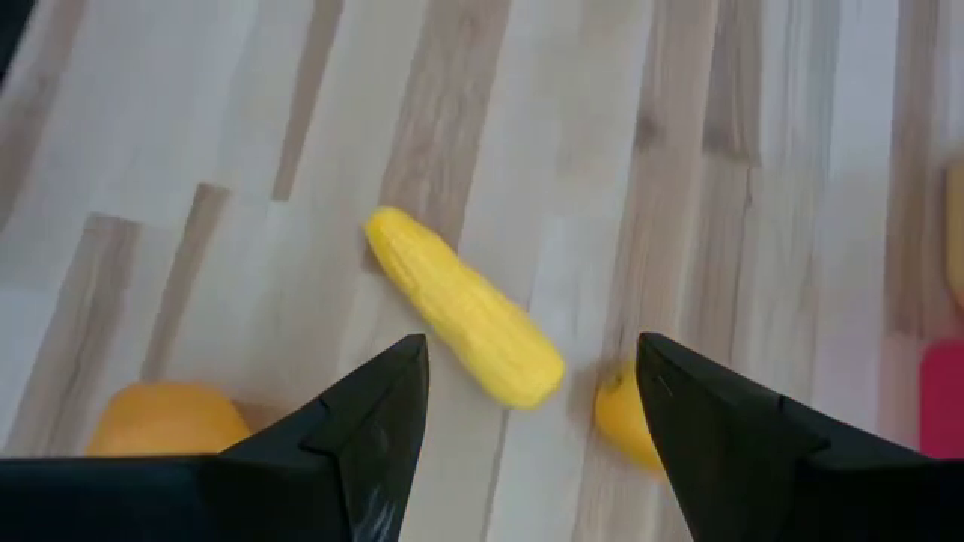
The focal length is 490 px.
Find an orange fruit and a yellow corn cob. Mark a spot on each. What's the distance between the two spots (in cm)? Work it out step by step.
Orange fruit: pixel (169, 419), depth ≈ 18.3 cm
Yellow corn cob: pixel (484, 325), depth ≈ 22.0 cm
Difference across the image ≈ 12.3 cm
Depth difference = 22.0 − 18.3 = 3.7 cm
Total distance = √(difference across the image² + depth difference²) = √(12.3² + 3.7²) = 12.8 cm
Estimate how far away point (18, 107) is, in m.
0.235
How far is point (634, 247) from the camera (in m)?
0.277
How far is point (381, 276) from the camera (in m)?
0.251
